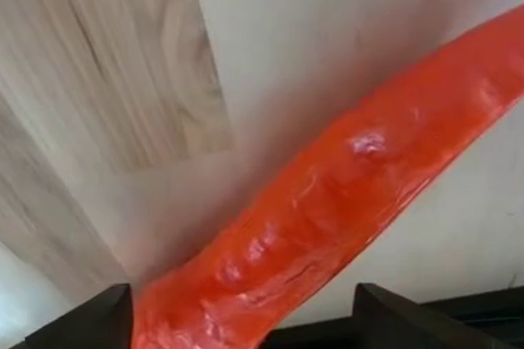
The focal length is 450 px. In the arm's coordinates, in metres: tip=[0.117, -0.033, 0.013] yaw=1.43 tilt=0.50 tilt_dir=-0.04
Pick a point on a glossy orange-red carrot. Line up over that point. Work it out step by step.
Glossy orange-red carrot: at (340, 191)
Spot straight below the gripper: (243, 307)
Gap right in the image ≈ 0.019 m
Gap up in the image ≈ 0.030 m
Image right, in the arm's axes = (cos(yaw), sin(yaw)) = (cos(1.43), sin(1.43)) = (0.140, 0.990)
Image up, in the arm's axes = (-sin(yaw), cos(yaw)) = (-0.990, 0.140)
Move = gap right × image right + gap up × image up = 0.019 × (0.140, 0.990) + 0.030 × (-0.990, 0.140) = (-0.027, 0.023) m
Goal = tip + move = (0.117, -0.033) + (-0.027, 0.023) = (0.090, -0.010) m
Length of the move = √((-0.027)² + 0.023²) = 0.035 m
Lined up already (within 0.02 m)? 0.035 ≥ 0.02, so no
